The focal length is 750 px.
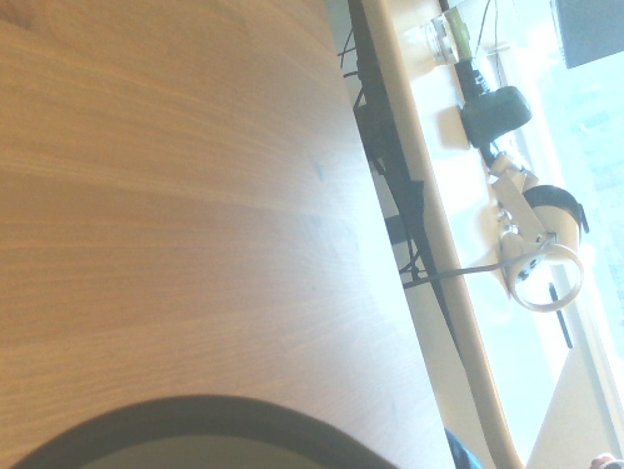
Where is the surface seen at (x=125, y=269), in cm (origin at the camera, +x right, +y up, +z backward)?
(-5.9, -1.1, -23.7)

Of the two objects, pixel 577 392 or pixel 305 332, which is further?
pixel 577 392

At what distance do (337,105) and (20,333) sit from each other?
1.218 feet

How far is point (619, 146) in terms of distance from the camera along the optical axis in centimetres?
204.7

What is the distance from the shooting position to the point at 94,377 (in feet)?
0.682

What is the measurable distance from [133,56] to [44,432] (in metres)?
0.150

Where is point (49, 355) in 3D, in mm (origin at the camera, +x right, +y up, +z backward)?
(-68, -32, -194)

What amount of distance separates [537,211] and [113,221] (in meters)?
0.958

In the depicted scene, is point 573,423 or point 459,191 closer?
point 459,191

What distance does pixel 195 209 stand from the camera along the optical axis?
29.2 cm

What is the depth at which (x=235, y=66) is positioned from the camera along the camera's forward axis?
374mm

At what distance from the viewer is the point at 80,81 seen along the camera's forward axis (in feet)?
0.801

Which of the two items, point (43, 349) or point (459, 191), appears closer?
point (43, 349)

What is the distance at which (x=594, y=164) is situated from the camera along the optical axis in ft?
6.794

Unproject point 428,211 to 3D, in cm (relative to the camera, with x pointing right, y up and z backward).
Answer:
(10.6, 2.1, -70.0)

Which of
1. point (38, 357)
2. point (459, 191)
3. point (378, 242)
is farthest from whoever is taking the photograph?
point (459, 191)

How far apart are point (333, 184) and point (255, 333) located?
17.6cm

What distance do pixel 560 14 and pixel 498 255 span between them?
0.531m

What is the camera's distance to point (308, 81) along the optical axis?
1.578 ft

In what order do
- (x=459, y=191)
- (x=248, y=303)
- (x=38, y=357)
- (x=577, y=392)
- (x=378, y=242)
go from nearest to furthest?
(x=38, y=357)
(x=248, y=303)
(x=378, y=242)
(x=459, y=191)
(x=577, y=392)

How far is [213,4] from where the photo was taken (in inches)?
14.56

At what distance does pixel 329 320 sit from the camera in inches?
15.42

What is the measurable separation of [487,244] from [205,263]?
2.195 feet
